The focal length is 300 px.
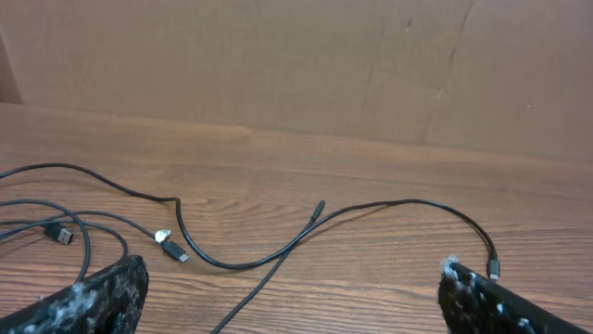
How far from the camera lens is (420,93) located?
0.59 meters

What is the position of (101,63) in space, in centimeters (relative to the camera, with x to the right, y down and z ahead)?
(-36.1, -19.2, 54.9)

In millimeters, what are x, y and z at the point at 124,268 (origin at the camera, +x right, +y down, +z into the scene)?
(-48, 28, 83)

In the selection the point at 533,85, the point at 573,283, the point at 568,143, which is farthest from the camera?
the point at 568,143

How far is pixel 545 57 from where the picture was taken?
1.860 ft

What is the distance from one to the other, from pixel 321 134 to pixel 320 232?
0.976 feet

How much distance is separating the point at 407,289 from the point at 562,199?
40.6cm

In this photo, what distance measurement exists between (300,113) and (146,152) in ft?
0.95

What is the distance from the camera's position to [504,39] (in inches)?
21.62

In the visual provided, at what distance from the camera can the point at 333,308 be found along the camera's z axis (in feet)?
0.91

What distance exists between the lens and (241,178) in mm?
446

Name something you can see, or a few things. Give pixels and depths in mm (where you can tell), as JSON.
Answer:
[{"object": "silver-tipped plug", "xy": [173, 250], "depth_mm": 305}, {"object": "arcing cable", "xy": [407, 201]}, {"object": "brown cardboard wall", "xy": [306, 64], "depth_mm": 560}]

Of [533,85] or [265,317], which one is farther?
[533,85]

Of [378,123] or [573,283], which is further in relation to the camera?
[378,123]

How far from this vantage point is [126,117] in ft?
1.93

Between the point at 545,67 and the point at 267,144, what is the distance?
1.823 feet

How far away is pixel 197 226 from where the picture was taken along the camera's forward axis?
1.141 ft

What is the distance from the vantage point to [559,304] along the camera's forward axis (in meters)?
0.31
